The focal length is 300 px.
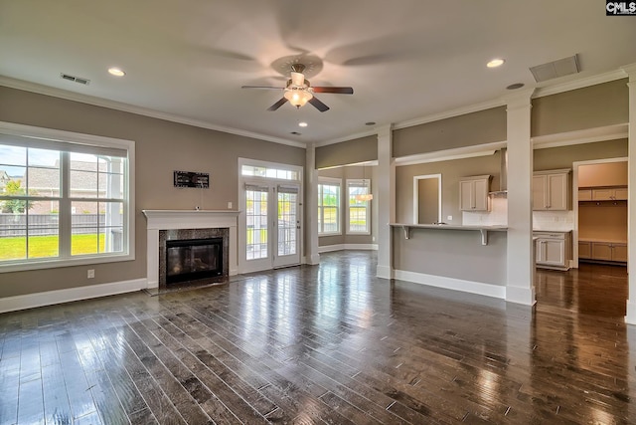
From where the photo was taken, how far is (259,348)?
2.88m

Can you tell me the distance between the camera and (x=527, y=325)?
11.3 feet

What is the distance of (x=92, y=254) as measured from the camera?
465cm

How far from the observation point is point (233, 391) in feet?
7.21

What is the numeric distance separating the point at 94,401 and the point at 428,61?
4.24 m

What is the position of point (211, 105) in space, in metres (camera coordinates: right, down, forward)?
(-1.69, -1.69, 4.76)

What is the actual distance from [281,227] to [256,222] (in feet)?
2.26

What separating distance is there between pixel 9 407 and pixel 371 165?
31.9 ft

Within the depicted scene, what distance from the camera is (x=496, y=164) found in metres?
7.54

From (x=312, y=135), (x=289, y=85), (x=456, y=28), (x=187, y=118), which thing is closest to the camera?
(x=456, y=28)

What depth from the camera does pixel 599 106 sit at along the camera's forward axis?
3.72m

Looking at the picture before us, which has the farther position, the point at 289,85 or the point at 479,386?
the point at 289,85

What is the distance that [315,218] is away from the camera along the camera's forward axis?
7.59 m

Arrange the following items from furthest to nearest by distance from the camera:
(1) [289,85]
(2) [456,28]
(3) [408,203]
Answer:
1. (3) [408,203]
2. (1) [289,85]
3. (2) [456,28]

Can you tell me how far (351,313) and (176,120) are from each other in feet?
14.6

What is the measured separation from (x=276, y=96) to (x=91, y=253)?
3713mm

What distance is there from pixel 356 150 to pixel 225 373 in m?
5.14

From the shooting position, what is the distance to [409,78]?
3742 mm

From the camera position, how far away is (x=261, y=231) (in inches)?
264

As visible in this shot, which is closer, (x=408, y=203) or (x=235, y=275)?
(x=235, y=275)

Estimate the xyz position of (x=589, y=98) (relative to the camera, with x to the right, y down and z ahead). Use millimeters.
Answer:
(3413, -1435, 3787)

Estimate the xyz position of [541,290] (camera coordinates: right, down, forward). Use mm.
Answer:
(3737, 1298, 5051)

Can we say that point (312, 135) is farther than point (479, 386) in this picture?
Yes
